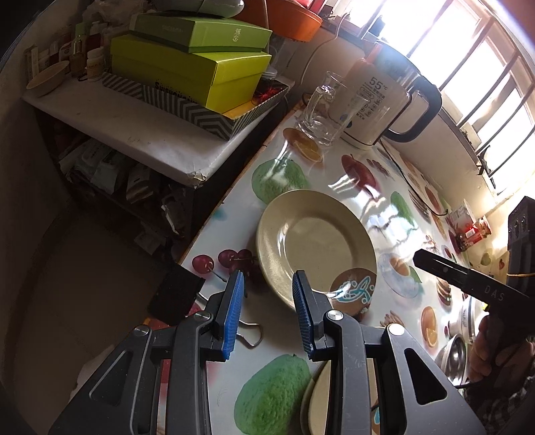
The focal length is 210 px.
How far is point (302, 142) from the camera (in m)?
0.315
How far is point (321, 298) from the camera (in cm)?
9.1
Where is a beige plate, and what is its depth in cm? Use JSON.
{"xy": [307, 230], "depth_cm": 22.0}
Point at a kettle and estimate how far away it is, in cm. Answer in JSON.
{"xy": [385, 77], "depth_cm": 26.1}
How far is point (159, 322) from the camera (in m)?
0.134
